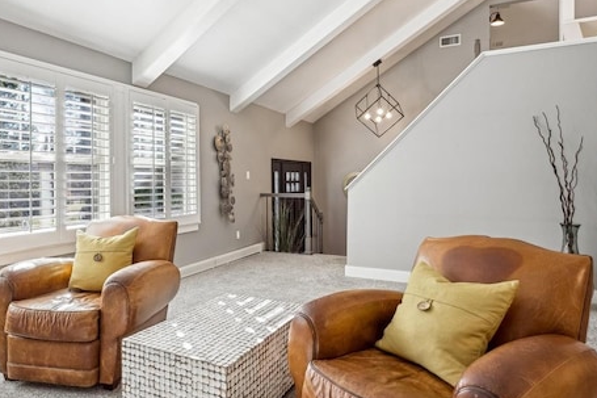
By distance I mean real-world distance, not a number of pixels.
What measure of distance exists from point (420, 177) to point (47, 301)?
12.2ft

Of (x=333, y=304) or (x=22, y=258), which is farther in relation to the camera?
(x=22, y=258)

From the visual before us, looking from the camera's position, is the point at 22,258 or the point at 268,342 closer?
the point at 268,342

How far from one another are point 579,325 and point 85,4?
3756mm

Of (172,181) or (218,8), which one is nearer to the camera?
(218,8)

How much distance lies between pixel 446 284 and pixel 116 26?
3492mm

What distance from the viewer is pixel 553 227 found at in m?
4.30

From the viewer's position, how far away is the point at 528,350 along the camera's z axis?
140cm

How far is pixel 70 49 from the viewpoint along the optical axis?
3.62m

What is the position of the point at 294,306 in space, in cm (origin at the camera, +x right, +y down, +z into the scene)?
(-3, 63, 257)

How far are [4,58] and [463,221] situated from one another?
14.4 feet

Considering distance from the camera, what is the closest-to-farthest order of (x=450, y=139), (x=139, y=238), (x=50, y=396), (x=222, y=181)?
1. (x=50, y=396)
2. (x=139, y=238)
3. (x=450, y=139)
4. (x=222, y=181)

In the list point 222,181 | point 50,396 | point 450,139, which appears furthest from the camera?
point 222,181

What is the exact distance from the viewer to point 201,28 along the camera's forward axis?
381 cm

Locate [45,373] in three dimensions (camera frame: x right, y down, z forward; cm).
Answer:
(-137, 94, 227)

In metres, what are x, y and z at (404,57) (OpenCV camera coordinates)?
(1.86, -2.52, 7.73)

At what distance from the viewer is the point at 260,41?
4.92 metres

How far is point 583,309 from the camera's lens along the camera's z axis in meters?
1.65

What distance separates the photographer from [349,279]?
4977 mm

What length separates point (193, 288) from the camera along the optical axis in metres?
4.46

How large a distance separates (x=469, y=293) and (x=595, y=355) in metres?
0.39

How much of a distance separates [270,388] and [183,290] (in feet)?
8.04

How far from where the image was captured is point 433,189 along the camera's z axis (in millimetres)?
4708
